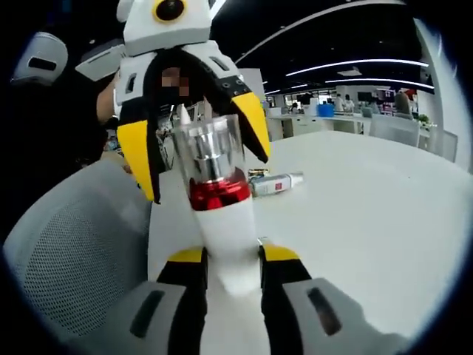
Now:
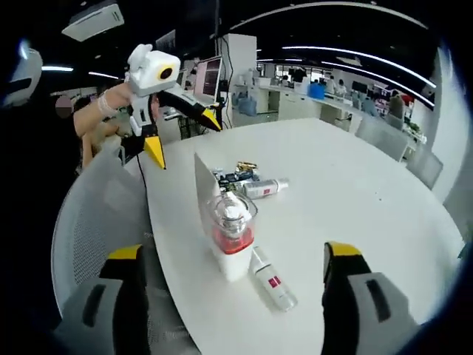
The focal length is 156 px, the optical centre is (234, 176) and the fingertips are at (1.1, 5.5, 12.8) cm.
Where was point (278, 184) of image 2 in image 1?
[291, 178]
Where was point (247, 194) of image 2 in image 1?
[256, 191]
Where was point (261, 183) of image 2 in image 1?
[271, 178]
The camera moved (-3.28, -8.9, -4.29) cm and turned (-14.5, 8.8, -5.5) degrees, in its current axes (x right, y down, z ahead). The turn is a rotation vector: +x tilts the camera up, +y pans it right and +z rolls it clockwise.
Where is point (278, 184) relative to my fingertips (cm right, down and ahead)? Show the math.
In image 1: (291, 178)
Lens distortion: small
Without the rotation = (291, 178) rotated by (14.5, -8.8, 5.5) degrees = (268, 143)
Parallax in y = 143 - 184 = -41 px
Pixels from centre = 143 - 176 = -33 px
Depth = (focal length · move down - pixels from centre · move ahead) / parallax = (156 · (-8.9) - (-33) · (-4.29)) / (-41) = (-1388.4 - 141.57) / (-41) = -1529.97 / (-41) = 37.3 cm
Right of the camera = (x - centre x) · depth / focal length = (278 - 234) · 37.3 / 156 = 10.5 cm
Down from the camera = (y - centre y) · depth / focal length = (184 - 176) · 37.3 / 156 = 1.9 cm
From the fingertips = (right, down, depth) - fingertips = (10.5, 1.9, 37.3) - (1.1, 5.5, 12.8) = (9.4, -3.6, 24.5) cm
Between the fingers? no
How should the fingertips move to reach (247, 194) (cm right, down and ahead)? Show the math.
In image 1: (256, 191)
Lens distortion: small
Without the rotation = (256, 191) rotated by (14.5, -8.8, 5.5) degrees = (232, 152)
Parallax in y = 152 - 194 = -42 px
Pixels from centre = 152 - 176 = -24 px
Depth = (focal length · move down - pixels from centre · move ahead) / parallax = (156 · (-8.9) - (-24) · (-4.29)) / (-42) = (-1388.4 - 102.96) / (-42) = -1491.36 / (-42) = 35.5 cm
Right of the camera ≈ 3.0 cm
Down from the camera ≈ 3.9 cm
From the fingertips = (right, down, depth) - fingertips = (3.0, 3.9, 35.5) - (1.1, 5.5, 12.8) = (1.9, -1.6, 22.7) cm
Between the fingers? no
